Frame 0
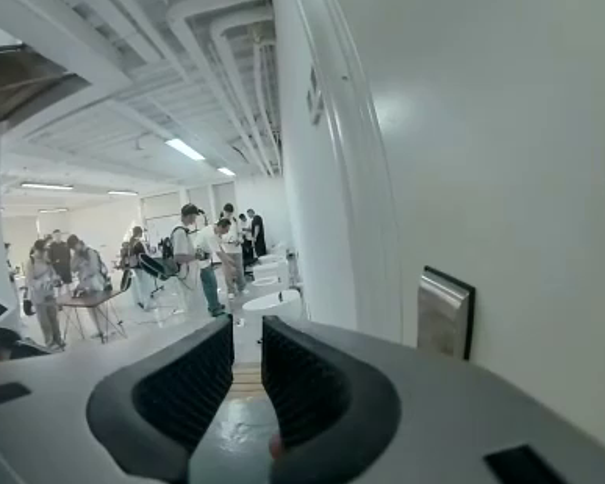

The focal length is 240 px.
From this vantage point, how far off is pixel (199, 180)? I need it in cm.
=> 418.6 cm
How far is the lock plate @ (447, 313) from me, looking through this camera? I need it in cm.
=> 18.9 cm
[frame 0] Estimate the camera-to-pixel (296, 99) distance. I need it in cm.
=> 84.1 cm
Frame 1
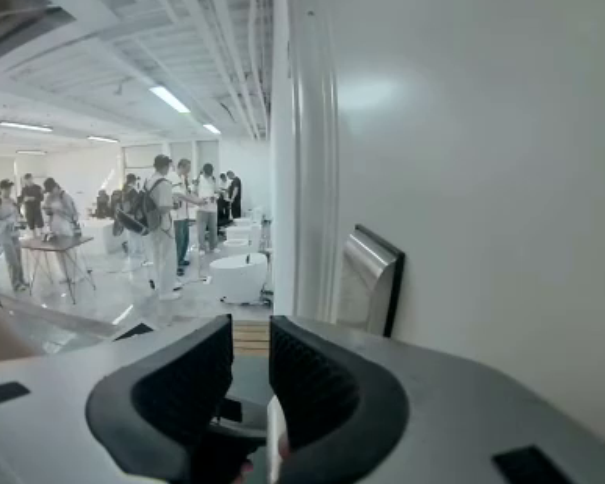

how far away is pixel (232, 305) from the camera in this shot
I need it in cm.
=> 272.0 cm
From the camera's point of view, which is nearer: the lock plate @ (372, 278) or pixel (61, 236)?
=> the lock plate @ (372, 278)
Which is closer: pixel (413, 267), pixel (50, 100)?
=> pixel (413, 267)
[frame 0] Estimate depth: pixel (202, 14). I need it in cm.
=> 82.2 cm
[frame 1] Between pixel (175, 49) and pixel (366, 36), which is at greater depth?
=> pixel (175, 49)
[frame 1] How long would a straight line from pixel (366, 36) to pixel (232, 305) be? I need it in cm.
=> 287.4 cm
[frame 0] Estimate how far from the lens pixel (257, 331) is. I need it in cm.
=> 273.5 cm
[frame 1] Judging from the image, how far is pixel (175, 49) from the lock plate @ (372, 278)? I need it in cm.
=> 279.5 cm
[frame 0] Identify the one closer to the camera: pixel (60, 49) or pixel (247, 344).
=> pixel (60, 49)
